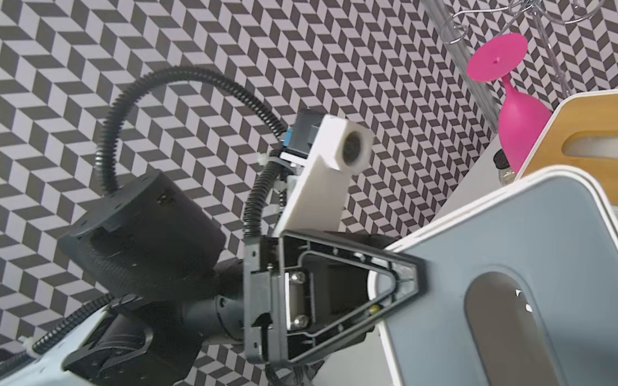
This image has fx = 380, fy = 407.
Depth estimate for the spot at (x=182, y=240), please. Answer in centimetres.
28.2 centimetres.
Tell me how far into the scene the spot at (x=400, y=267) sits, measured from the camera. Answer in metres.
0.195 metres.
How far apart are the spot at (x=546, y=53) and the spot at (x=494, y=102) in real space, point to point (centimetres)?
19.9 centimetres.
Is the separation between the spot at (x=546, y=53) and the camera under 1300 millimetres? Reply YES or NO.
YES.
